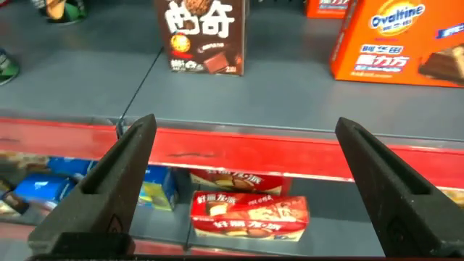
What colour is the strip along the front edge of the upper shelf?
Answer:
Red
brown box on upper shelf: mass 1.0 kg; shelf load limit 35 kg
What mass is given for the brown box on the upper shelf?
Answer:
1.0 kg
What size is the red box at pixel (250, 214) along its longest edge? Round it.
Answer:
23 cm
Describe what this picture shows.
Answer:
A gripper with two black fingers is in front of grey shelves holding a few colourful packaged goods.
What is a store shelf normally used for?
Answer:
It is used to hold and display products for shoppers.
